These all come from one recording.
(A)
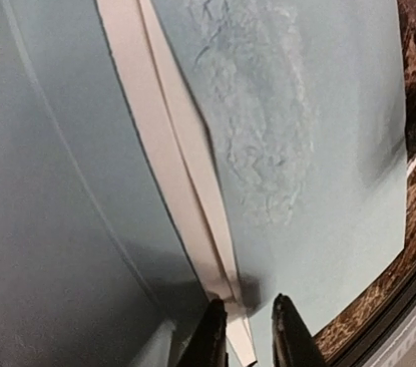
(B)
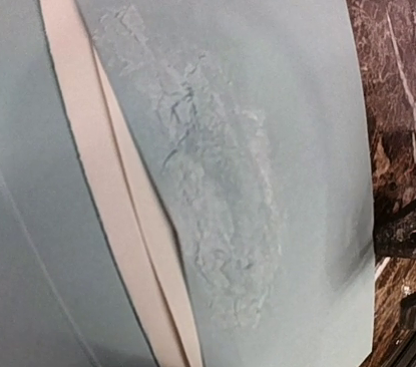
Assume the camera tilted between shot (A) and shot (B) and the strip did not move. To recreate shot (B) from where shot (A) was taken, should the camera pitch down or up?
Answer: up
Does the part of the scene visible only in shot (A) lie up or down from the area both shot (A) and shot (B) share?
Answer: down
